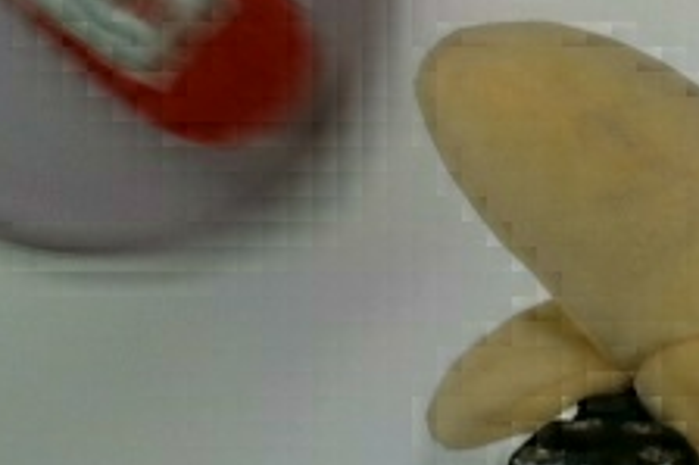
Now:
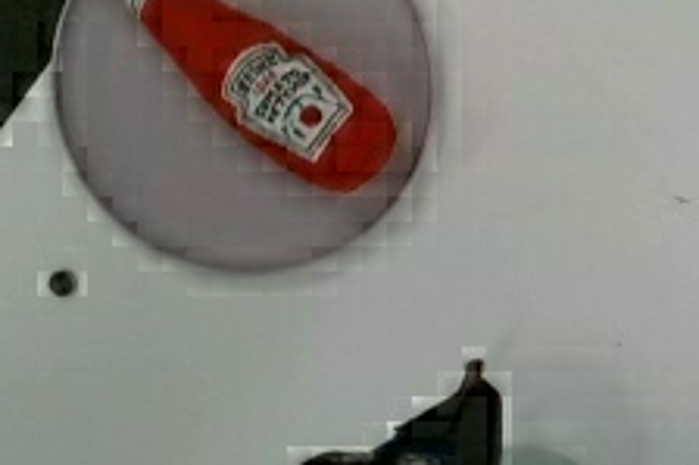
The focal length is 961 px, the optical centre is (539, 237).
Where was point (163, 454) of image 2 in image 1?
out of view
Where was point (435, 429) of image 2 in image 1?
on the gripper
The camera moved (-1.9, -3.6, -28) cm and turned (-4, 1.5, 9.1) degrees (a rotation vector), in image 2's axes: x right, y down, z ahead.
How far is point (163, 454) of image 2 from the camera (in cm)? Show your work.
Same point in image 1: out of view, so can't triangulate
Estimated depth ≈ 62.0 cm
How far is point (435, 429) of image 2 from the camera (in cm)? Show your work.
Same point in image 1: it moves with the camera, so can't triangulate
Estimated depth ≈ 13.4 cm
